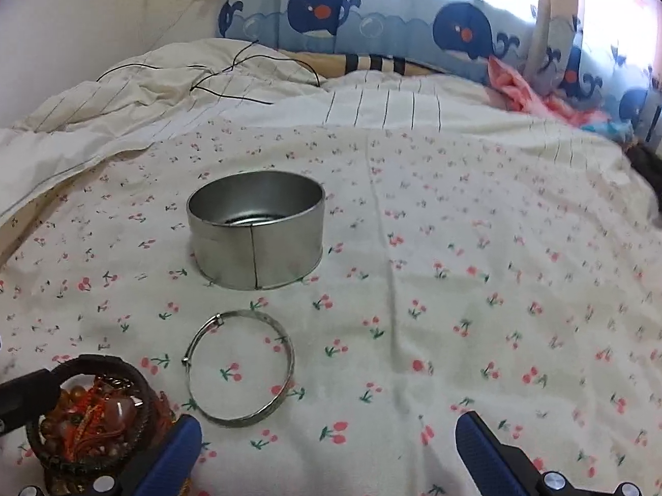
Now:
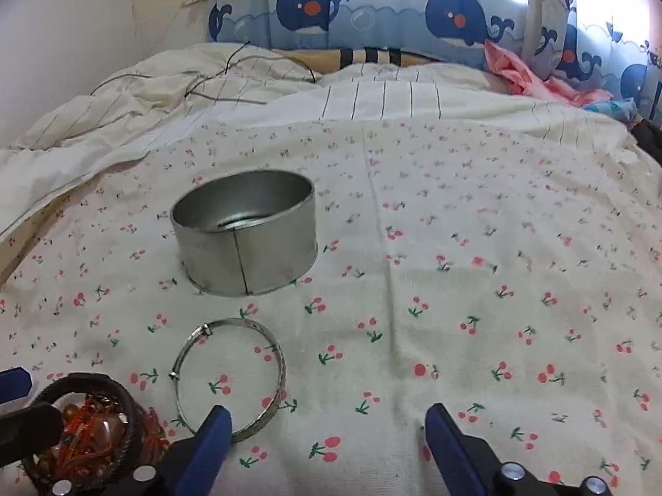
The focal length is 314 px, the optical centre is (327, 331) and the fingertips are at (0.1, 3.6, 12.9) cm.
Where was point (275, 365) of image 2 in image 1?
[284, 356]
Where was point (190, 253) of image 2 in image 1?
[204, 245]
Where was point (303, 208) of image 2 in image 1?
[316, 211]
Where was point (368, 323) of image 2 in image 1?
[372, 322]
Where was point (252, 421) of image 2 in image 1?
[263, 407]
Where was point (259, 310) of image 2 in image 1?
[268, 303]
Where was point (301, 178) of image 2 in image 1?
[310, 181]
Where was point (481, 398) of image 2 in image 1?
[471, 393]
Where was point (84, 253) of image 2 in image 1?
[90, 239]
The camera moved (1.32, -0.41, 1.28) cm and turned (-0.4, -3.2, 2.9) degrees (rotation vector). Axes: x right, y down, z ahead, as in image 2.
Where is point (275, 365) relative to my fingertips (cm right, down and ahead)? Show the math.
In image 1: (284, 356)
Lens distortion: small
Without the rotation = (284, 356) rotated by (0.4, 3.2, -2.9) degrees = (303, 355)
Shift in x = 303 − 275 = 28 px
Pixels from centre = 303 − 327 = -24 px
Depth = (focal length × move right − pixels from centre × move ahead) / shift = (314 × 1.32 − (-24) × 1.28) / 28 = (414.48 − (-30.72)) / 28 = 445.2 / 28 = 15.9 cm
Right of the camera = (x − centre x) × depth / focal length = (275 − 327) × 15.9 / 314 = -2.6 cm
Down from the camera = (y − centre y) × depth / focal length = (365 − 331) × 15.9 / 314 = 1.7 cm
From the fingertips = (right, down, depth) − fingertips = (-2.6, 1.7, 15.9) − (0.1, 3.6, 12.9) = (-2.7, -1.9, 3.0) cm
Would the fingertips close on that exact spot? no
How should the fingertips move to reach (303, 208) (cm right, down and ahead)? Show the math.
In image 1: (316, 211)
Lens distortion: small
Without the rotation = (316, 211) rotated by (0.4, 3.2, -2.9) degrees = (327, 209)
Shift in x = 327 − 303 = 24 px
Pixels from centre = 327 − 327 = 0 px
Depth = (focal length × move right − pixels from centre × move ahead) / shift = (314 × 1.32 − 0 × 1.28) / 24 = (414.48 − 0) / 24 = 414.48 / 24 = 17.3 cm
Right of the camera ≈ -1.4 cm
Down from the camera ≈ -7.1 cm
From the fingertips = (right, down, depth) − fingertips = (-1.4, -7.1, 17.3) − (0.1, 3.6, 12.9) = (-1.5, -10.7, 4.4) cm
Would the fingertips close on that exact spot? no
